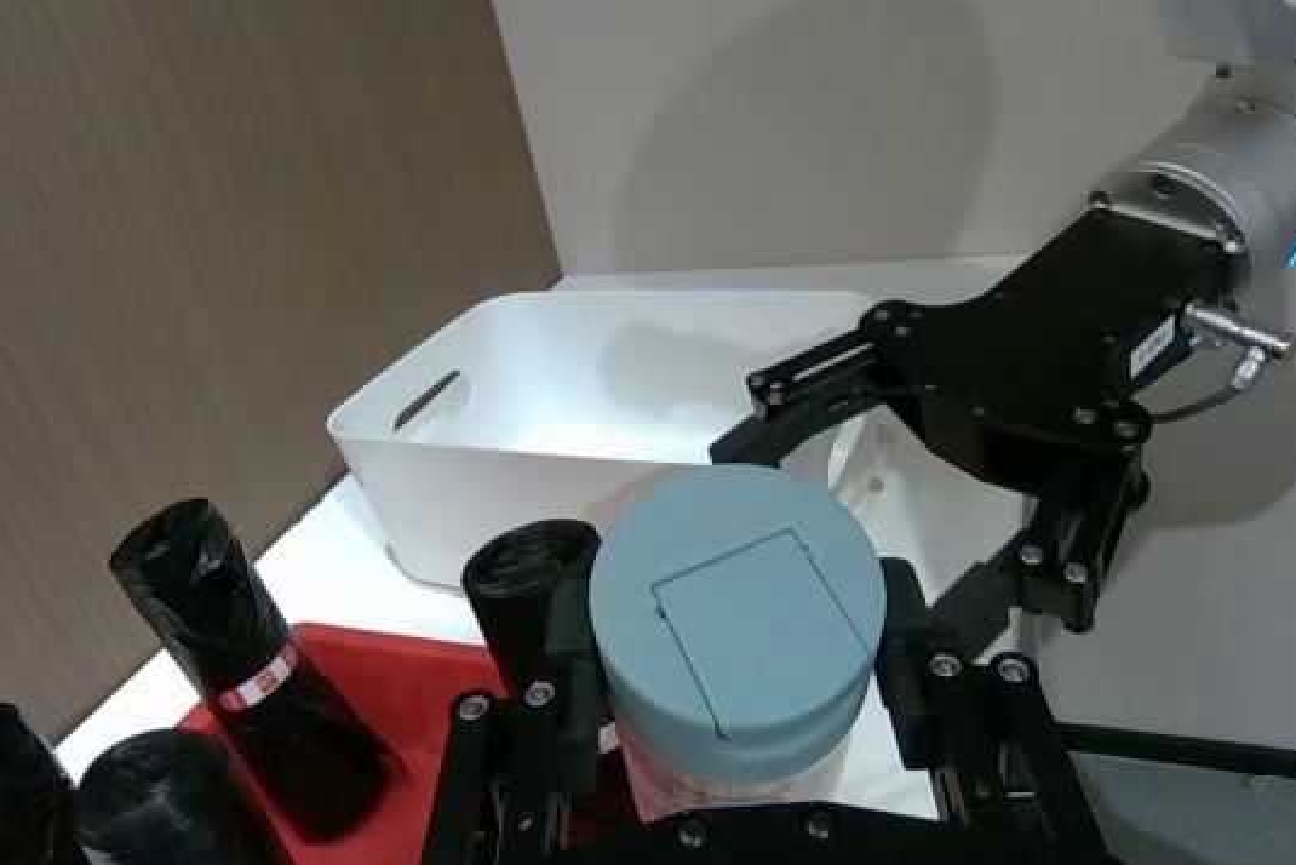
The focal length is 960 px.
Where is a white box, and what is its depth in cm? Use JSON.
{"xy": [551, 403], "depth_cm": 72.1}
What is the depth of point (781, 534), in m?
0.169
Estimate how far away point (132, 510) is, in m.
0.568
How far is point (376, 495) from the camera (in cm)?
55.2
